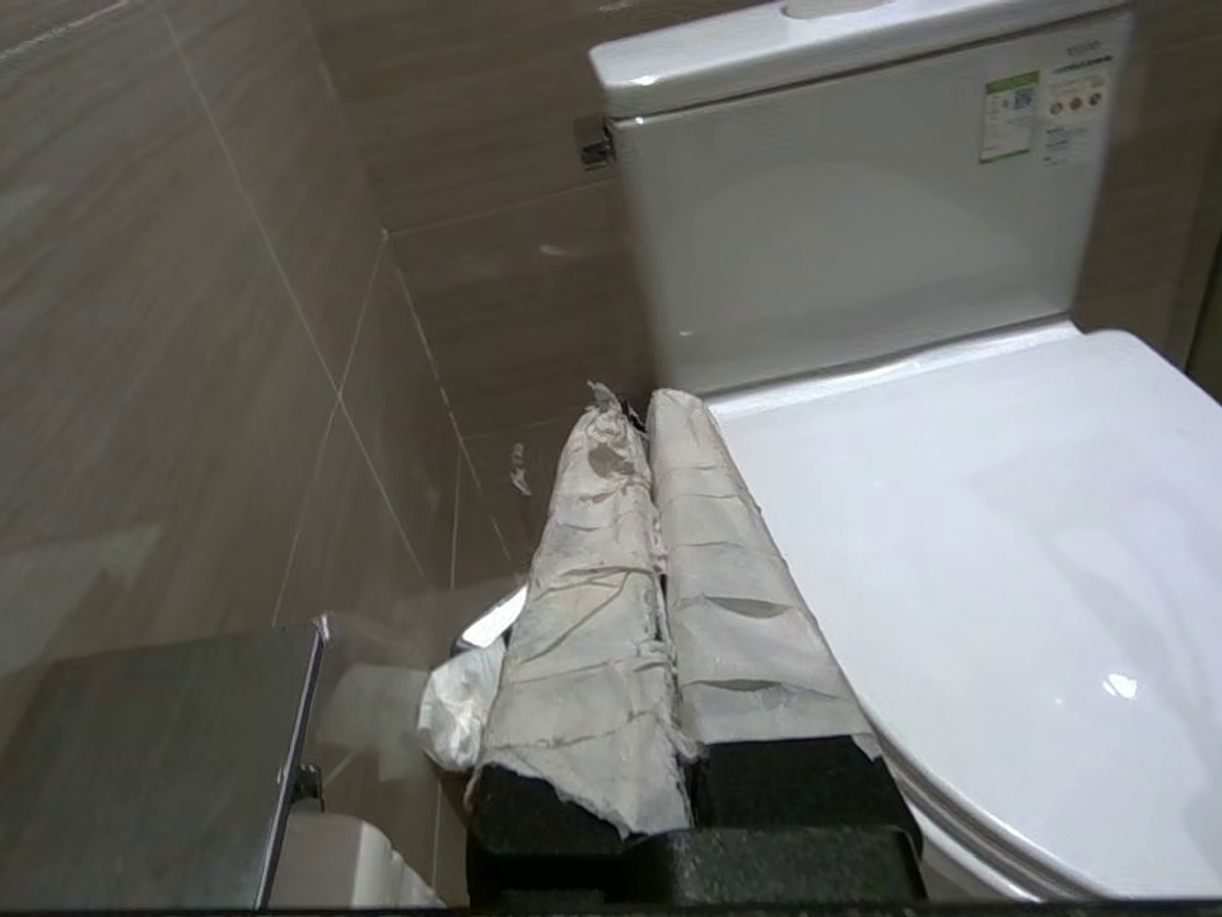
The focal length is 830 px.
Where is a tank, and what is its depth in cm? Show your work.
Position in the image: (842, 217)
Endpoints: (631, 224), (1111, 118)
Span in pixels = √((1111 − 631)² + (224 − 118)²) = 492 px
Actual span ≈ 40.4 cm
Distance from the camera = focal length × actual span ÷ span in pixels = 830 × 40.4 ÷ 492 = 68.2 cm
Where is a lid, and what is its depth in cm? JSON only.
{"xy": [1020, 575], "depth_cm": 55.4}
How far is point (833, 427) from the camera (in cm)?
70.8
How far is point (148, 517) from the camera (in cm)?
38.9
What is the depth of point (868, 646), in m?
0.54
